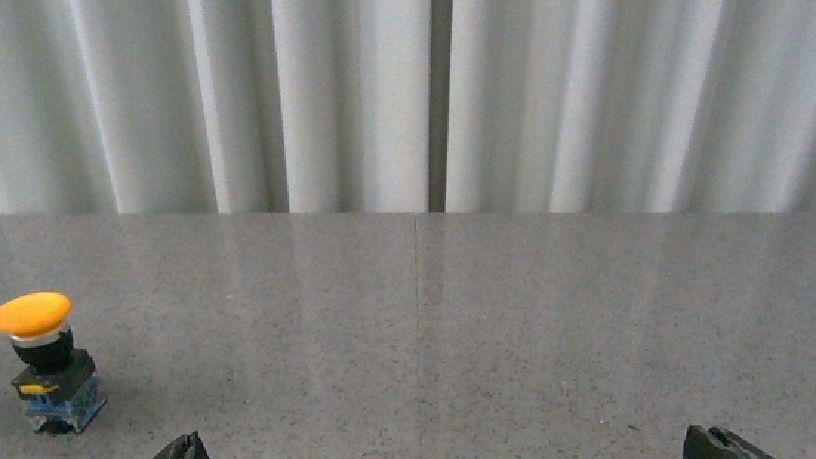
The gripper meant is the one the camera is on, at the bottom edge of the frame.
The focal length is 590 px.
the yellow button at pixel 45,363 from gripper fingertips	29.7 centimetres
